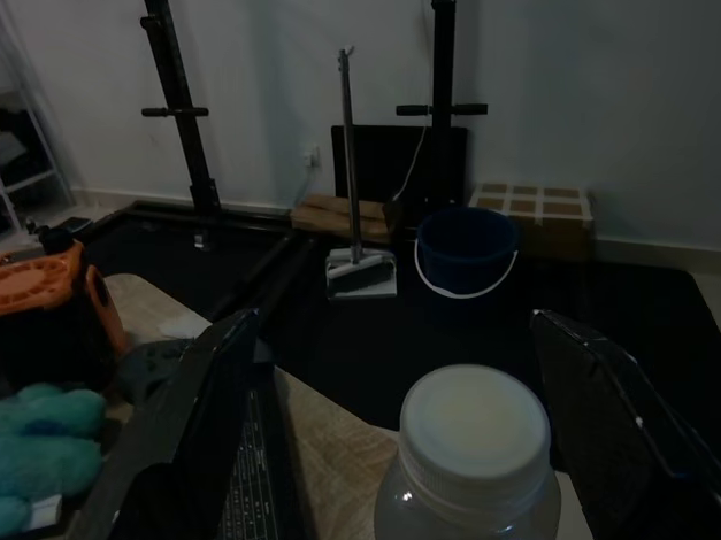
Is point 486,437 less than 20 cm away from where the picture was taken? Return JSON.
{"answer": true}
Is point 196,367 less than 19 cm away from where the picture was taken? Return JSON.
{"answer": true}
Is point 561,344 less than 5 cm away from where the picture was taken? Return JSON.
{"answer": false}
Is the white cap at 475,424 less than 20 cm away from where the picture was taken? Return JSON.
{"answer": true}
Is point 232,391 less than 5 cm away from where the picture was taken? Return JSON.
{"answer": false}
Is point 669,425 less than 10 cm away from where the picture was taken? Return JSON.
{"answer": true}
